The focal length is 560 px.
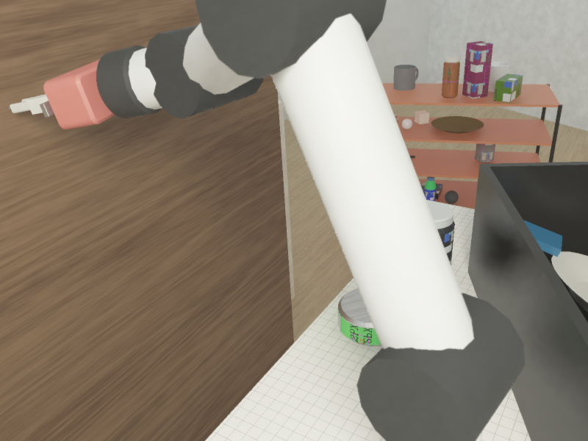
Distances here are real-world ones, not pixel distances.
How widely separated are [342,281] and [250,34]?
215.9 centimetres

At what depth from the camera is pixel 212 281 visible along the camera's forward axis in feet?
3.515

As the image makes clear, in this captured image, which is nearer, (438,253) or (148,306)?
(438,253)

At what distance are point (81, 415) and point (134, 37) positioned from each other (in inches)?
22.51

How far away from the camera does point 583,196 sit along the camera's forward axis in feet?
2.433

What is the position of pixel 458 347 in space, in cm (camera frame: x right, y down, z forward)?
(10.2, 7.9, 34.6)

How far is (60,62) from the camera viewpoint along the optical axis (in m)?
0.702

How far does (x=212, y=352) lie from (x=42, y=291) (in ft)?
1.457

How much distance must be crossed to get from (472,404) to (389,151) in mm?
157

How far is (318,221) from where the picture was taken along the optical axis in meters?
2.937

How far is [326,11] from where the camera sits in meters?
0.305

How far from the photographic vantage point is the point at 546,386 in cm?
50.6

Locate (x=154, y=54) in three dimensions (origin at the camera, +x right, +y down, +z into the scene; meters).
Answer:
(-0.132, -0.157, 0.528)

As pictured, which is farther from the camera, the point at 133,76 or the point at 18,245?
the point at 18,245

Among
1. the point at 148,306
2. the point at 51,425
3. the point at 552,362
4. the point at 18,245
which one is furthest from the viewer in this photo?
the point at 148,306

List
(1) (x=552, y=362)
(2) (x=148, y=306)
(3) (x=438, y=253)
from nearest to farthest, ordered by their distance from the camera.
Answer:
(3) (x=438, y=253) → (1) (x=552, y=362) → (2) (x=148, y=306)

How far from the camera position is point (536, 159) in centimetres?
236.1

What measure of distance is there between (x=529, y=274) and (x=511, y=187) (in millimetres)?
225

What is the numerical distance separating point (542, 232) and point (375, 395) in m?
0.425

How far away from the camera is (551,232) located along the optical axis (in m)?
0.699

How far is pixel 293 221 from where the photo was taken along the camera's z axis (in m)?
2.952

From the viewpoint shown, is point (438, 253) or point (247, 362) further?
point (247, 362)

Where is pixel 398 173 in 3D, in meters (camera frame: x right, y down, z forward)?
(0.062, -0.028, 0.331)
